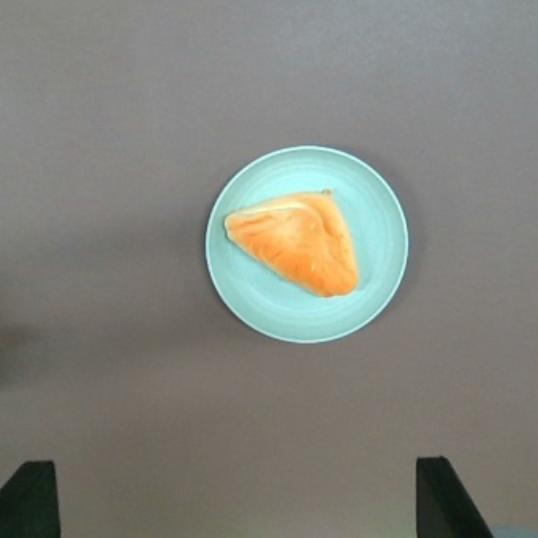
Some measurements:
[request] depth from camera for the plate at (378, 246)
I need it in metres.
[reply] 0.618
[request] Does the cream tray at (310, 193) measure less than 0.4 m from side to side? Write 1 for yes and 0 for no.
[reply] Not in view.
